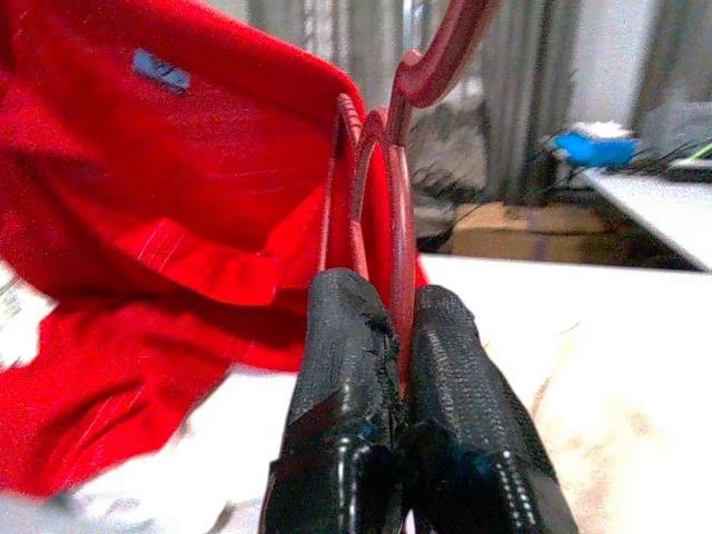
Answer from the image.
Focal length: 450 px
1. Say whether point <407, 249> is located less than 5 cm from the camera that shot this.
No.
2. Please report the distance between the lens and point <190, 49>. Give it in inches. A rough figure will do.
That's 10 in.
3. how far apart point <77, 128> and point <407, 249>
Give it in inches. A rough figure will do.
Close to 10 in.
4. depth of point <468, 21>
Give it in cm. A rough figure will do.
Somewhere near 6 cm.
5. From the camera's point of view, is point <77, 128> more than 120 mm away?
Yes.
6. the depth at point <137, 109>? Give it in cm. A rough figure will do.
Around 27 cm.
